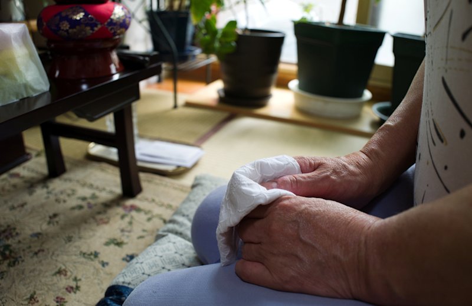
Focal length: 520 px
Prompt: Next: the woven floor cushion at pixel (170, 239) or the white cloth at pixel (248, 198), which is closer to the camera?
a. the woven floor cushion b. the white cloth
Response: b

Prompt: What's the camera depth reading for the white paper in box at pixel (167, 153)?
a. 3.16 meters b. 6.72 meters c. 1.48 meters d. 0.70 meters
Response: c

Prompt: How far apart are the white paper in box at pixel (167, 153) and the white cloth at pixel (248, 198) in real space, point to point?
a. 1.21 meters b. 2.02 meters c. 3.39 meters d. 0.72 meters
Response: d

